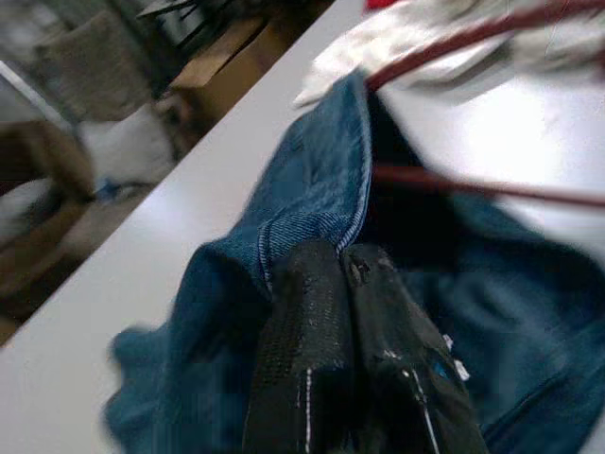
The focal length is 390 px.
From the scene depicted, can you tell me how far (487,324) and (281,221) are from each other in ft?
0.569

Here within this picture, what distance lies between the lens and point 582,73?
0.351 m

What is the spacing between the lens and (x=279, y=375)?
5.7 centimetres

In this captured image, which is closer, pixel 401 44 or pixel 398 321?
pixel 398 321

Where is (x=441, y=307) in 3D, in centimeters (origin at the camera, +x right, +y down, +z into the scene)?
(8.7, 5.1, 24.4)

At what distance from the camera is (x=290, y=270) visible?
0.246ft

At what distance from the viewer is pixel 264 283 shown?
0.342ft

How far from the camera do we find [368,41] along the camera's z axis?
0.542 metres

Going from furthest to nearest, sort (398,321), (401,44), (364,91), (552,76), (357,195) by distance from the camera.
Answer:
(401,44) → (552,76) → (364,91) → (357,195) → (398,321)

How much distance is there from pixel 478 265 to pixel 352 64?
1.233ft

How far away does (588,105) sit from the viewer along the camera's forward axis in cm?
32.6

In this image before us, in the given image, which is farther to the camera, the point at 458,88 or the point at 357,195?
the point at 458,88

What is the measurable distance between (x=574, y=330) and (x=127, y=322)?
415 mm

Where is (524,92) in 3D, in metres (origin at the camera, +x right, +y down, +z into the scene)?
(0.214, -0.133, 0.370)

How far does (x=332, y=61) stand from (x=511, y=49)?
241 millimetres

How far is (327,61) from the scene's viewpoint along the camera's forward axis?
1.835ft

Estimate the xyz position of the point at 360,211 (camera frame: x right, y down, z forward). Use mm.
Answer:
(15, -5, 104)

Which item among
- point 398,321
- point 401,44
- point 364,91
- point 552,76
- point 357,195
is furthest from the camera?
point 401,44

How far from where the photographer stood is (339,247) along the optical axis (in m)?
0.095

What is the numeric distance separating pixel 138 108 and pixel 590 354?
1.279m

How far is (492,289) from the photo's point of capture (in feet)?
0.785

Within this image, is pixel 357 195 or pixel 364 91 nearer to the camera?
pixel 357 195

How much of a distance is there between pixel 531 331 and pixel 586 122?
0.681 feet
